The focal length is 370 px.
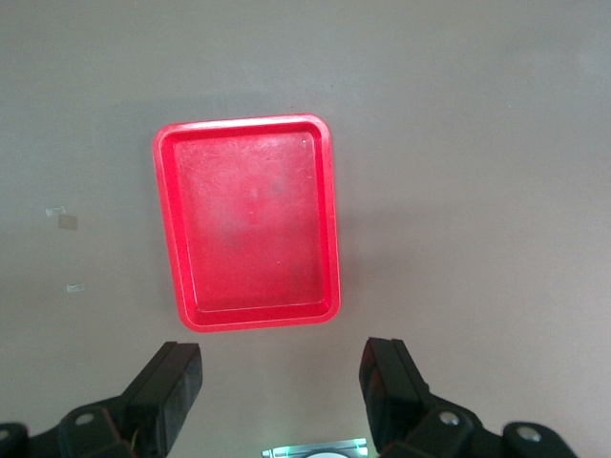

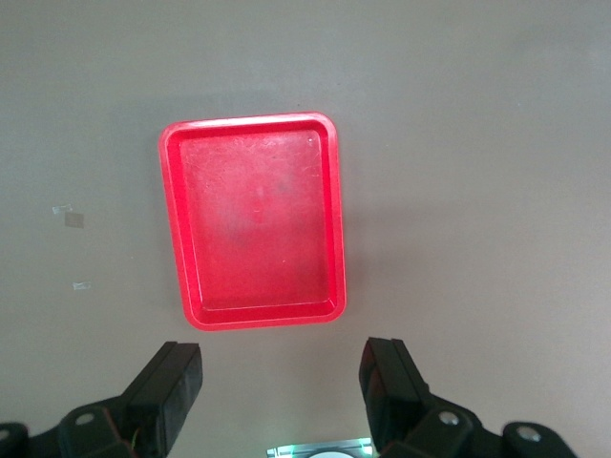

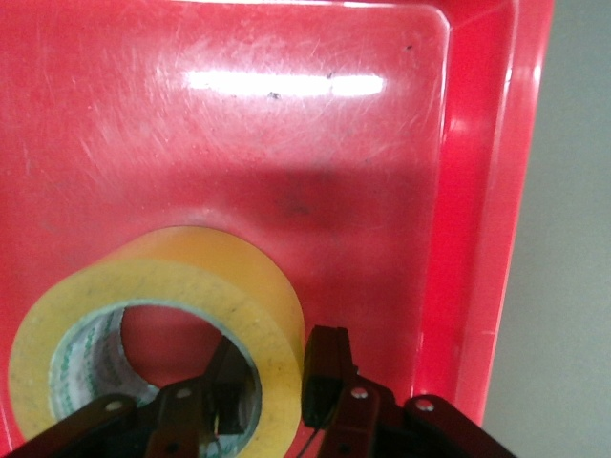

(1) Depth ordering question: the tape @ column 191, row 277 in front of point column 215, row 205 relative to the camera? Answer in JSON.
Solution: {"value": true}
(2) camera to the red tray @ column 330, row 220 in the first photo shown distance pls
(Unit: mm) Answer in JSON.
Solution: {"value_mm": 573}
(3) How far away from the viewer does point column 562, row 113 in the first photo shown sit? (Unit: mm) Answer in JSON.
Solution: {"value_mm": 575}
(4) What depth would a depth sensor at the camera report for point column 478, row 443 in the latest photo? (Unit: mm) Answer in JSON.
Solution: {"value_mm": 85}
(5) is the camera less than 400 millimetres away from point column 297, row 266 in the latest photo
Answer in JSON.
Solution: {"value": true}
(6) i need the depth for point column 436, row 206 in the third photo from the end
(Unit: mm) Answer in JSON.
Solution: {"value_mm": 602}
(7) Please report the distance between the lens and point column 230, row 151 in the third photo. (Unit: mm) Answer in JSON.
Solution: {"value_mm": 161}
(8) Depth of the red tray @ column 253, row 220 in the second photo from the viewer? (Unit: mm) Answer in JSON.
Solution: {"value_mm": 595}
